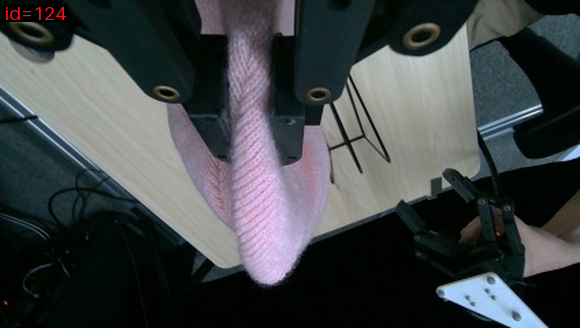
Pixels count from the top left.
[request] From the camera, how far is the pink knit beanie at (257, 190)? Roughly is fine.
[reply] In camera coordinates, the pink knit beanie at (257, 190) has a depth of 8 cm.
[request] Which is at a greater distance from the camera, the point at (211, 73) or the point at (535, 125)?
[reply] Between the point at (211, 73) and the point at (535, 125), the more distant from the lens is the point at (535, 125).
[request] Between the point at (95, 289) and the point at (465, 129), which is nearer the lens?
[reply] In the comparison between the point at (465, 129) and the point at (95, 289), the closer to the camera is the point at (465, 129).
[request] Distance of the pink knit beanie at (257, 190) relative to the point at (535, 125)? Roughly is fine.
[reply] The direct distance between the point at (535, 125) and the pink knit beanie at (257, 190) works out to 56 cm.
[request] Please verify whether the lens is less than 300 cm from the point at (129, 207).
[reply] Yes
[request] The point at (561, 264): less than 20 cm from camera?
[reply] No
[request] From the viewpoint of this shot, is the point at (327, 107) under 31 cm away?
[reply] No
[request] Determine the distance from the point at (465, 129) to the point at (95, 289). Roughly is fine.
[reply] A straight line from the point at (465, 129) to the point at (95, 289) would be 142 cm long.
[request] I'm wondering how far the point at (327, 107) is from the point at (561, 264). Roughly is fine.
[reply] Taking depth into account, the point at (561, 264) and the point at (327, 107) are 34 cm apart.
